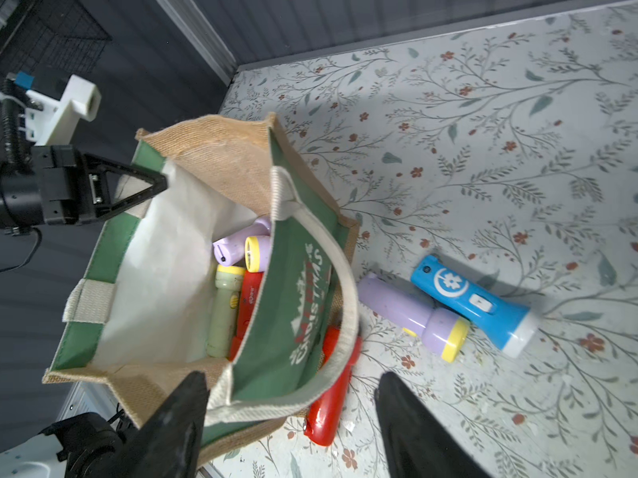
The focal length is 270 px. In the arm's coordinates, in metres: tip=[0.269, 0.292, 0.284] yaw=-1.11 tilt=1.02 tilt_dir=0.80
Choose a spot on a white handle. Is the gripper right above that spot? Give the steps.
White handle: pixel (351, 306)
Where the gripper would land: (407, 382)
Error right in the image: about -0.023 m
Error up in the image: about 0.059 m
Image right, in the arm's axes = (cos(yaw), sin(yaw)) = (cos(-1.11), sin(-1.11)) = (0.445, -0.896)
Image up, in the arm's axes = (-sin(yaw), cos(yaw)) = (0.896, 0.445)
Move = error right * image right + error up * image up = -0.023 * (0.445, -0.896) + 0.059 * (0.896, 0.445) = (0.043, 0.047) m
Goal = tip + move = (0.269, 0.292) + (0.043, 0.047) = (0.312, 0.339) m
Length of the move = sqrt(0.043^2 + 0.047^2) = 0.064 m
Lined up (within 0.02 m)? 0.064 >= 0.02, so no
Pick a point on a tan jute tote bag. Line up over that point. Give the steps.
Tan jute tote bag: pixel (213, 152)
Where the gripper would land: (407, 382)
Error right in the image: about -0.127 m
Error up in the image: about 0.200 m
Image right, in the arm's axes = (cos(yaw), sin(yaw)) = (cos(-1.11), sin(-1.11)) = (0.445, -0.896)
Image up, in the arm's axes = (-sin(yaw), cos(yaw)) = (0.896, 0.445)
Move = error right * image right + error up * image up = -0.127 * (0.445, -0.896) + 0.200 * (0.896, 0.445) = (0.123, 0.203) m
Goal = tip + move = (0.269, 0.292) + (0.123, 0.203) = (0.392, 0.495) m
Length of the move = sqrt(0.123^2 + 0.203^2) = 0.237 m
Lined up to begin with (within 0.02 m)? 0.237 >= 0.02, so no
